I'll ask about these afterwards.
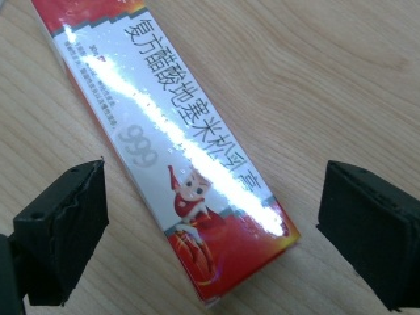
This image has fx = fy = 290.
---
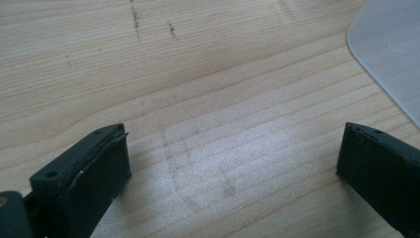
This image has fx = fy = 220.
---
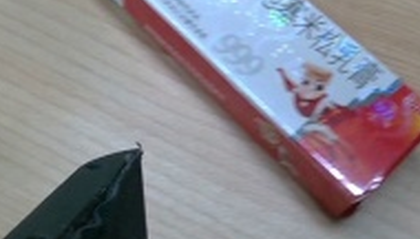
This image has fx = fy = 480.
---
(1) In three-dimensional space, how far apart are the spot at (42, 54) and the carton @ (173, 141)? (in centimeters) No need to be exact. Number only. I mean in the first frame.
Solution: 8
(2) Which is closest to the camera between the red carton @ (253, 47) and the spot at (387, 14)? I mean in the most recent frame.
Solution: red carton @ (253, 47)
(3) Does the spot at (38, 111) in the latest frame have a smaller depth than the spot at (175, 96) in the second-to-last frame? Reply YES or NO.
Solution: NO
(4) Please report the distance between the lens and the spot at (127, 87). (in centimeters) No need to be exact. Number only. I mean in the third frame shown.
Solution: 18
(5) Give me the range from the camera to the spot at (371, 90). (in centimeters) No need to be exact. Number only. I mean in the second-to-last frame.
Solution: 12
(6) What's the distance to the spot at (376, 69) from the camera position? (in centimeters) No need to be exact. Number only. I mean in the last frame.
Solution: 15
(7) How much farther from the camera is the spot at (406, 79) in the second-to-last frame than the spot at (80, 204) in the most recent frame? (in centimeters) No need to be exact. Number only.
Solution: 4
